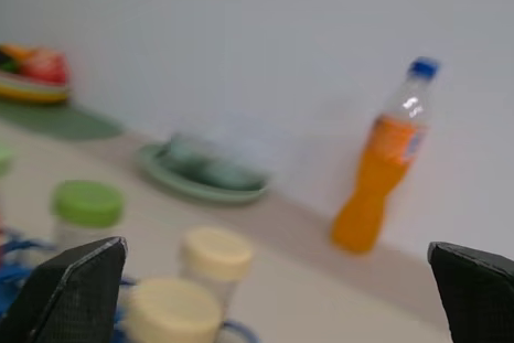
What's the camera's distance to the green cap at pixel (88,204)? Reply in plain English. 0.207 m.
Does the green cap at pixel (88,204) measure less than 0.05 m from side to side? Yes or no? yes
